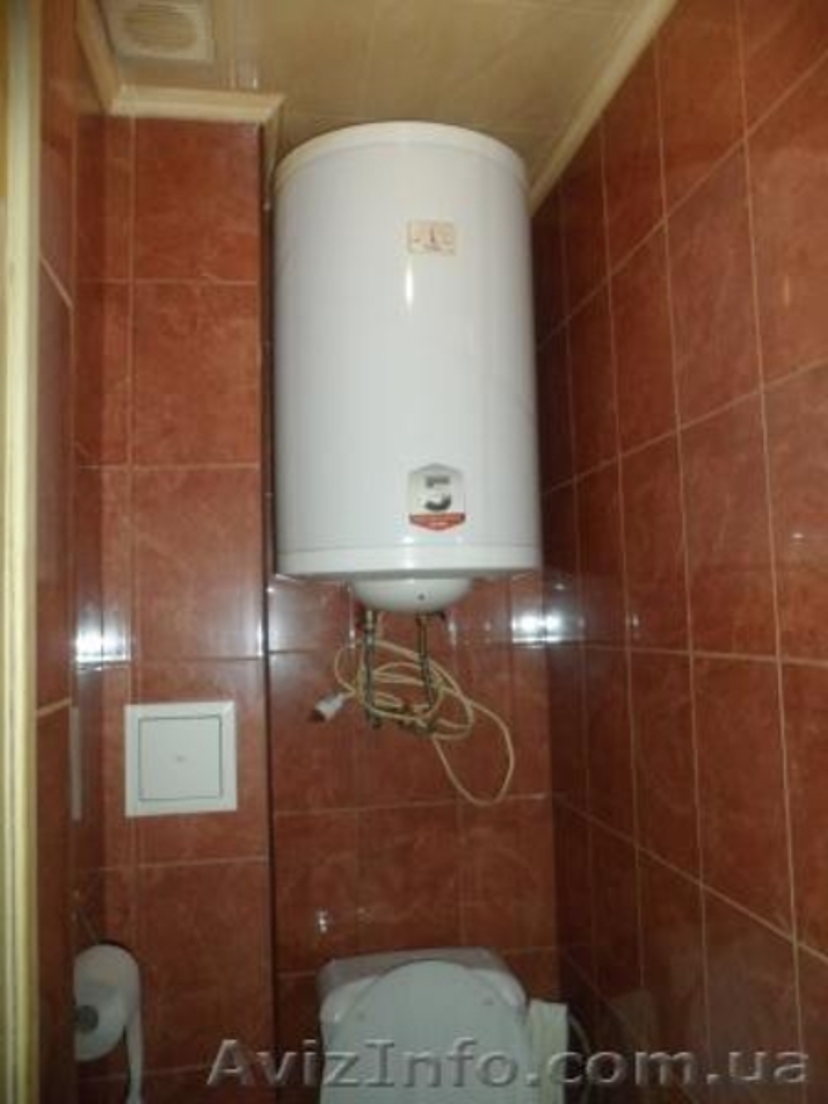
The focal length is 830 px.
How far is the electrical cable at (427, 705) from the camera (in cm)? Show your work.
Endpoints: (335, 657), (516, 761)
Real size: about 39.0 cm
Size in the image = sqrt((516 - 335)^2 + (761 - 657)^2) = 209 px
Distance from the camera = focal length * real size / size in the image = 830 * 39.0 / 209 = 154.9 cm
